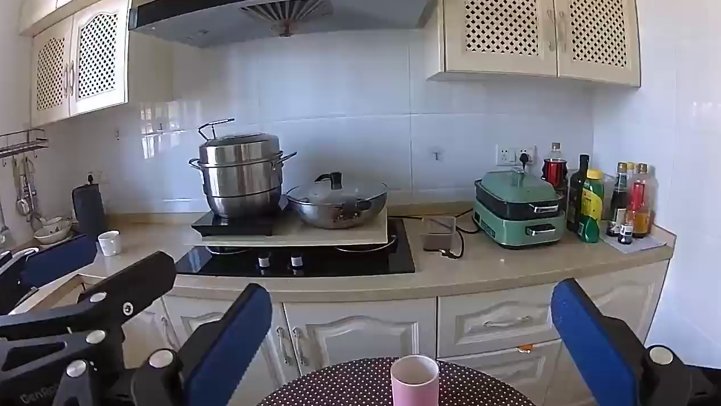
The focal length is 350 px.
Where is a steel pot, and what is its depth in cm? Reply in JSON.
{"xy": [329, 202], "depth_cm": 95.3}
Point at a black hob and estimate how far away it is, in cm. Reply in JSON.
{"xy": [395, 256], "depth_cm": 101.8}
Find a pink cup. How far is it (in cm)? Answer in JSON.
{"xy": [414, 374], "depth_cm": 55.2}
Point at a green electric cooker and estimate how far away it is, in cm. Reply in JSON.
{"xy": [517, 207], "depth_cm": 98.8}
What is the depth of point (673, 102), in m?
0.898
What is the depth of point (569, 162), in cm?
142.7
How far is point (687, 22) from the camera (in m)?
0.754
